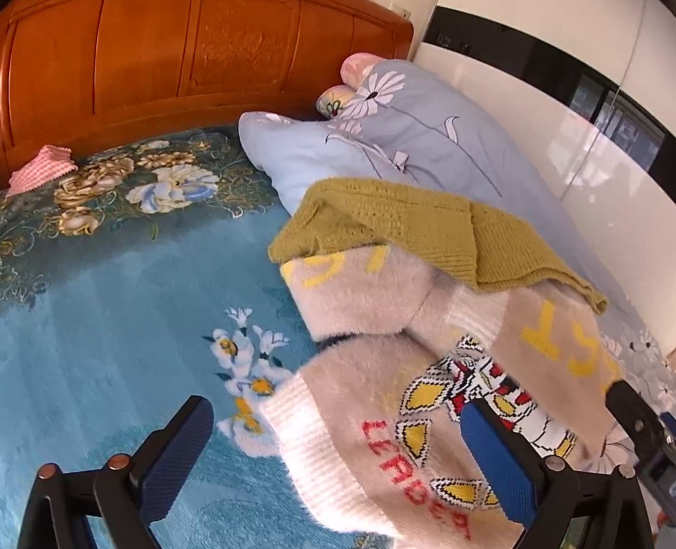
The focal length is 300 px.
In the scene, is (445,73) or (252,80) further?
(445,73)

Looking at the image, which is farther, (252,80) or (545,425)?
(252,80)

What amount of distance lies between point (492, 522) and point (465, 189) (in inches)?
27.99

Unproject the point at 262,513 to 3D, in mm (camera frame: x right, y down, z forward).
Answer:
(-66, 205, 189)

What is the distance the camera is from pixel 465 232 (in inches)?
9.47

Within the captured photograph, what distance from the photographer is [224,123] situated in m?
0.85

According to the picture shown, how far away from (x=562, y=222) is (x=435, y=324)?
724mm

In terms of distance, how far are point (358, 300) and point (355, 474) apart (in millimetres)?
158

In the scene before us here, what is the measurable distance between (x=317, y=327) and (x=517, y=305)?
0.619 ft

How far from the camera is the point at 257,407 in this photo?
27.0 cm

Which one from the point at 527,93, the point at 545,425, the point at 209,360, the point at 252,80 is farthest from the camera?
the point at 527,93

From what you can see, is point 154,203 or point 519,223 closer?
point 519,223

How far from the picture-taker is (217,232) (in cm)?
45.9

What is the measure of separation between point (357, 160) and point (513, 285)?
0.35m

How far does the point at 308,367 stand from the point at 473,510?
212 millimetres

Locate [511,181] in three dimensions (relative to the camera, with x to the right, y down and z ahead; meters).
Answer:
(0.455, -0.258, 0.664)

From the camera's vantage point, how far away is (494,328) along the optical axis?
20.7 centimetres

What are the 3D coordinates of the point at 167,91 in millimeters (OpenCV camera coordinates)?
(-487, -555, 641)

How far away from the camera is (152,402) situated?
9.51 inches

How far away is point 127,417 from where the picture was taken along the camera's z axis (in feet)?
0.72

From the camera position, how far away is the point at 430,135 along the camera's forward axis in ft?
2.25

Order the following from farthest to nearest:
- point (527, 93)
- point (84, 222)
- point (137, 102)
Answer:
point (527, 93) > point (137, 102) > point (84, 222)

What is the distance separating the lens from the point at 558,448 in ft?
0.59
